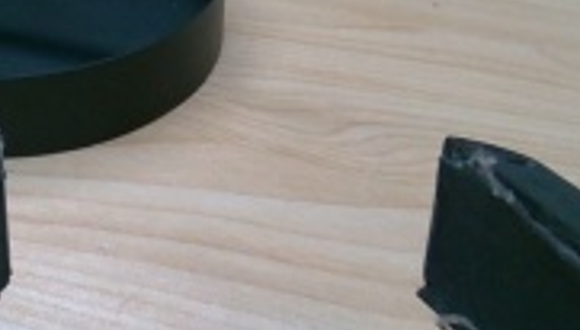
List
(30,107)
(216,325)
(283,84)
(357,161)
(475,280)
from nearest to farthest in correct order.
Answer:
(475,280)
(216,325)
(30,107)
(357,161)
(283,84)

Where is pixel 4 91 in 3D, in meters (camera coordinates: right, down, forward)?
(-0.081, -0.021, 0.188)

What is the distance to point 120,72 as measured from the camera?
20.2 centimetres

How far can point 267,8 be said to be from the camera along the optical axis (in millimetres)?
292

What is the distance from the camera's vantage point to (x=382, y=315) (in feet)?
0.587

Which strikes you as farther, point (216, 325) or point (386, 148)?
point (386, 148)

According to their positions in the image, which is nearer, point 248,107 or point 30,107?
point 30,107

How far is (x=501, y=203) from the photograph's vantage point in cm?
8.7

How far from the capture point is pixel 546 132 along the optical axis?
245 millimetres

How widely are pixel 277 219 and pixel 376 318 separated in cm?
4.0

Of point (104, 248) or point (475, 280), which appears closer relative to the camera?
point (475, 280)

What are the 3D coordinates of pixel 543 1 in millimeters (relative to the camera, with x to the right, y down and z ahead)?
(105, -69, 318)

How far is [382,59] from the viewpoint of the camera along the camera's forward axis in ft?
0.884

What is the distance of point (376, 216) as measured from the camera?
20.6 centimetres

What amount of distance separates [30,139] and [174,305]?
0.071m

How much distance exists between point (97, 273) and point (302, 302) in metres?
0.053

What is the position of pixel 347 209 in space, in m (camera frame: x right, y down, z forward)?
(0.015, 0.013, 0.206)

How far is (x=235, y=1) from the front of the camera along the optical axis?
292 mm

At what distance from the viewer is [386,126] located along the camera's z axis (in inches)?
9.36

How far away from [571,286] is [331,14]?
0.749 feet

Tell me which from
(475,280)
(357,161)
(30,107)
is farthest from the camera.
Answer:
(357,161)

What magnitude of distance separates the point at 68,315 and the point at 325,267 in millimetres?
68

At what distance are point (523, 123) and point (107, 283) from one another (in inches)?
5.87
